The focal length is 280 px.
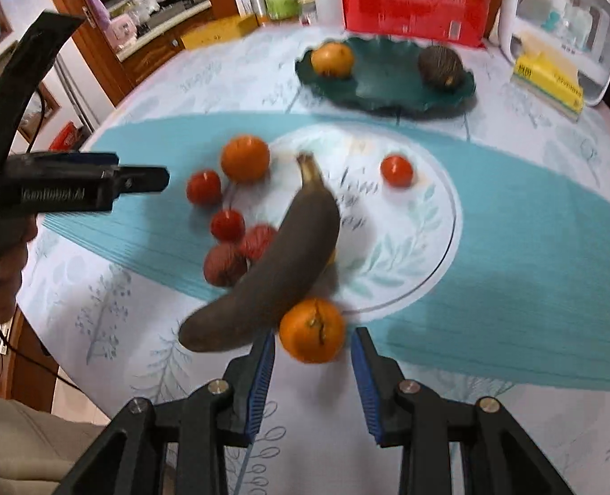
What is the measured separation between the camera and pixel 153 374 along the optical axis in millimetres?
176

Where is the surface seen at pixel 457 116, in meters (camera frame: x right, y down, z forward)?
(0.179, -0.159, 0.261)

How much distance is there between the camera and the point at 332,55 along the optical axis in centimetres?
28.0

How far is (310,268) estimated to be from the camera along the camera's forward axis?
5.95 inches

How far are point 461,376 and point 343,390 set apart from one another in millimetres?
80

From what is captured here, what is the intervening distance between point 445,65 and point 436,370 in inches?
12.90

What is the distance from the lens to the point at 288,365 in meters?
0.167

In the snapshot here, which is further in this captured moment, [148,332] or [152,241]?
[152,241]

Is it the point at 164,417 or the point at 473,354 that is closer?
the point at 164,417

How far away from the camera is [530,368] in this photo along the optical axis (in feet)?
0.434

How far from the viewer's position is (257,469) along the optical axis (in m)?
0.134

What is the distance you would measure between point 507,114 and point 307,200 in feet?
1.066

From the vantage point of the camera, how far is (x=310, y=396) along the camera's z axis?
15.6 centimetres

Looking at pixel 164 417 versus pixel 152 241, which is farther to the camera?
pixel 152 241

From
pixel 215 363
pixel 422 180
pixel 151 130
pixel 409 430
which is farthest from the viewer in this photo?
pixel 151 130

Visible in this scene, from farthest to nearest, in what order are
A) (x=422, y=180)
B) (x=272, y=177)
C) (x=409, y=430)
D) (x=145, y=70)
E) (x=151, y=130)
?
(x=145, y=70) > (x=151, y=130) > (x=272, y=177) > (x=422, y=180) > (x=409, y=430)

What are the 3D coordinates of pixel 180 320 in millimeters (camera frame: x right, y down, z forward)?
(-99, 57, 194)

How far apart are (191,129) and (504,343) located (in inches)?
16.04

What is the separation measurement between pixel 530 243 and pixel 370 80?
10.74 inches

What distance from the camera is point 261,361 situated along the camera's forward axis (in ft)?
0.308

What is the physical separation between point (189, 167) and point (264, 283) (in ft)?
0.654

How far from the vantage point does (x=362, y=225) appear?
0.684 ft

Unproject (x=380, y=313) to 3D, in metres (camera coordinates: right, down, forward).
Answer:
(0.051, 0.044, 0.175)
